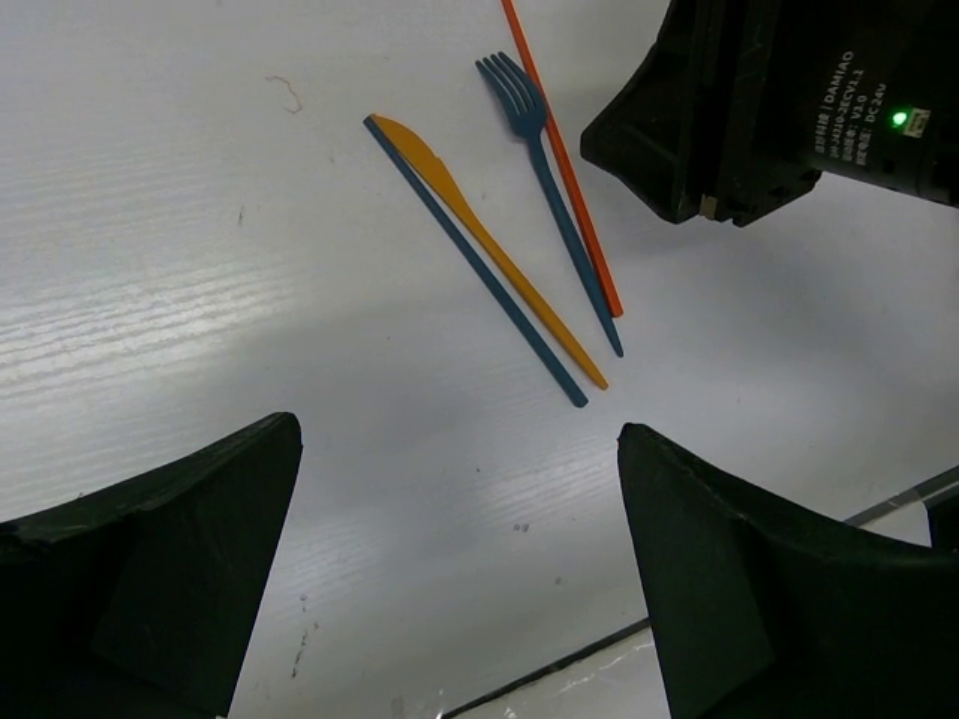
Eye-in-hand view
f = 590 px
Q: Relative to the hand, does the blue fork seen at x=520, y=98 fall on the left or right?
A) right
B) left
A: A
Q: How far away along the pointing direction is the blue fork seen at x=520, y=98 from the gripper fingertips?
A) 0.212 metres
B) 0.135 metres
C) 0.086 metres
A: A
